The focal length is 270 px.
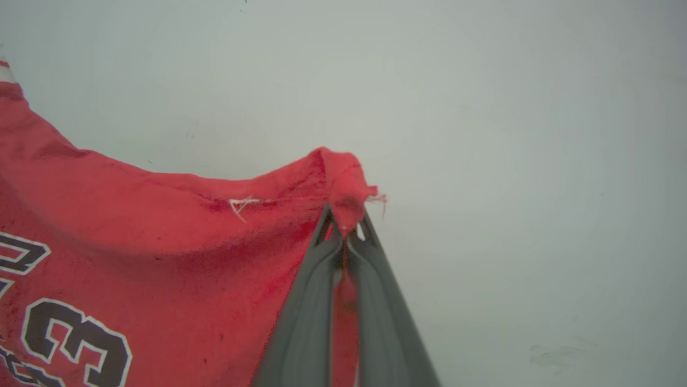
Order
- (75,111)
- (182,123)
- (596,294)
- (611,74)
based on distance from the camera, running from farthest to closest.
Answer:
(75,111)
(182,123)
(596,294)
(611,74)

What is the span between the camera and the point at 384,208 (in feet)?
1.367

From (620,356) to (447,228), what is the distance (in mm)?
340

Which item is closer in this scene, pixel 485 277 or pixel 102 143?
pixel 485 277

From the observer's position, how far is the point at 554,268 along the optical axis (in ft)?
1.201

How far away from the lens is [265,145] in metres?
0.447

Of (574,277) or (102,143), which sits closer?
(574,277)

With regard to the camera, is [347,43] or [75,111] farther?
[75,111]

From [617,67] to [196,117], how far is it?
636 millimetres

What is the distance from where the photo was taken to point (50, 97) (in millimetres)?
585

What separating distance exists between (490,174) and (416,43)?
7.90 inches

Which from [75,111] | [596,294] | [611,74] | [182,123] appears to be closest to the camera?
[611,74]

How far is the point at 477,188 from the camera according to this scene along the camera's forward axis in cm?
36.6

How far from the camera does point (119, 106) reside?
0.523 meters

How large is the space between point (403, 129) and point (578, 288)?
345mm

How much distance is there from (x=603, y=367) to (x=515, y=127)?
41.9 centimetres

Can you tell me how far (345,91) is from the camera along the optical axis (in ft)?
1.248

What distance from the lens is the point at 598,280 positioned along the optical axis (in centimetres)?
35.3

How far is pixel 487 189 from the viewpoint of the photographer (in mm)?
362

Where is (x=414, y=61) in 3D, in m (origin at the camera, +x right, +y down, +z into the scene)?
(0.096, -0.167, 0.342)

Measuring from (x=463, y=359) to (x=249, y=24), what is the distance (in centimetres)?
66.2

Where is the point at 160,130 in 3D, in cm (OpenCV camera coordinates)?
(-35.6, -11.4, 50.9)

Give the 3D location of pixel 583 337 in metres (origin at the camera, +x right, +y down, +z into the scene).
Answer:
(0.373, 0.230, 0.383)
